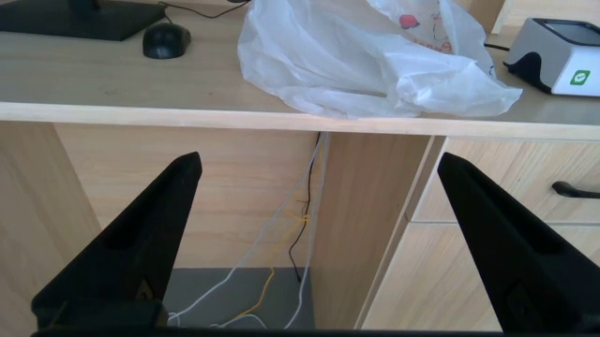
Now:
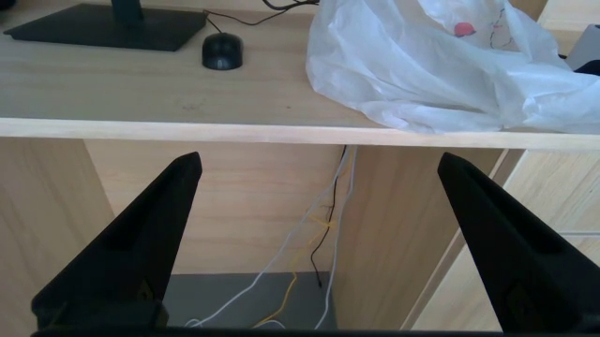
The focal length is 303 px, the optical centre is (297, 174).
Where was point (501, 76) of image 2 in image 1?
[382, 57]
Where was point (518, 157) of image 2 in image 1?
[441, 144]
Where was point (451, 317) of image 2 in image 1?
[403, 309]
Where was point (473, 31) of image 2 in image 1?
[417, 23]
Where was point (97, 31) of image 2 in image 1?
[48, 20]
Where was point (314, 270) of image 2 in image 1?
[292, 265]
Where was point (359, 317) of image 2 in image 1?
[329, 311]
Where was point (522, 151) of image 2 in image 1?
[444, 138]
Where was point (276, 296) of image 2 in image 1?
[253, 290]
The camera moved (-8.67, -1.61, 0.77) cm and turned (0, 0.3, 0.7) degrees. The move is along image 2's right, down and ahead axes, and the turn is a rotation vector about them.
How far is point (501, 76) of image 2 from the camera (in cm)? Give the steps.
Same point in image 1: (382, 57)
Lens distortion: small
With the camera's turn undone = (382, 57) rotated by (0, -0.3, -0.7) degrees = (379, 56)
Disparity in x = 379 - 501 = -122 px
Pixels from centre = 379 - 297 = 82 px
Depth = (focal length * move right - pixels from centre * move ahead) / disparity = (303 * (-8.67) - 82 * 0.77) / (-122) = (-2627.01 - 63.14) / (-122) = -2690.15 / (-122) = 22.1 cm
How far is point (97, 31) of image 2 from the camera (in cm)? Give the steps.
Same point in image 1: (48, 20)
Lens distortion: small
With the camera's turn undone = (48, 20) rotated by (0, -0.3, -0.7) degrees = (43, 22)
Disparity in x = 43 - 97 = -54 px
Pixels from centre = 43 - 297 = -254 px
Depth = (focal length * move right - pixels from centre * move ahead) / disparity = (303 * (-8.67) - (-254) * 0.77) / (-54) = (-2627.01 - (-195.58)) / (-54) = -2431.43 / (-54) = 45.0 cm
